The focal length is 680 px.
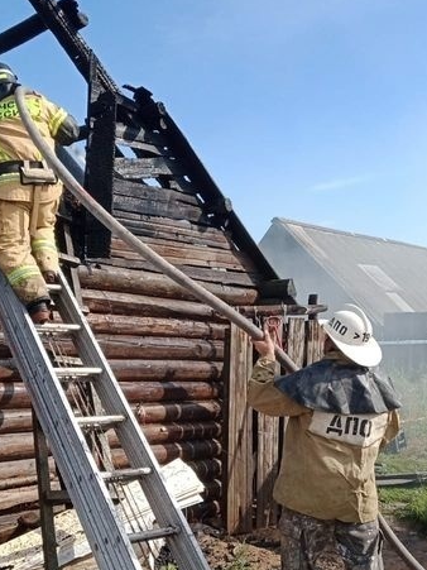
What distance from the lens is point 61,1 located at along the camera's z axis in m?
7.98

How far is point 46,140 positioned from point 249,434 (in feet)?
14.4

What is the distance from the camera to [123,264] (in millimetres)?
8204

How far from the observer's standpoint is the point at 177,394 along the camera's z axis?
27.6 ft

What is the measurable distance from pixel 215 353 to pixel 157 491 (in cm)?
462

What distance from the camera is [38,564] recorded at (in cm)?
524

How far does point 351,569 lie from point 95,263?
464 centimetres

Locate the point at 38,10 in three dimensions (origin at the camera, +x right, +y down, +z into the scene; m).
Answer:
(-2.06, -3.21, 8.05)

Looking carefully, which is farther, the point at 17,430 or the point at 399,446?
the point at 399,446

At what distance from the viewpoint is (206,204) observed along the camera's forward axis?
991 cm

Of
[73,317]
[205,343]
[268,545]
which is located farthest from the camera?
[205,343]

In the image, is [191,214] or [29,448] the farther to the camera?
[191,214]

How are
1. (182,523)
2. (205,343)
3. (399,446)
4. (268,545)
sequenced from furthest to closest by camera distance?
(399,446) > (205,343) > (268,545) > (182,523)

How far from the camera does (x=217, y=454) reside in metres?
8.72

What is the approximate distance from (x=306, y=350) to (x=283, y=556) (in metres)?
4.59

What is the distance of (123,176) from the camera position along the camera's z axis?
878 centimetres

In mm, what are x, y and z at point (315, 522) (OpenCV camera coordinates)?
(671, 1572, 4446)

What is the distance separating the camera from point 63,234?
716 centimetres

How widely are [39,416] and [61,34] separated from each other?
16.8 feet

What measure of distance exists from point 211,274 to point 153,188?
1419 mm

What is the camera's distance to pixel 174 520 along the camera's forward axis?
4358 millimetres

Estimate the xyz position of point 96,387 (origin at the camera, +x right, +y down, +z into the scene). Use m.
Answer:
(-0.93, 0.81, 5.30)

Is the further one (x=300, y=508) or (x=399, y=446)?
(x=399, y=446)
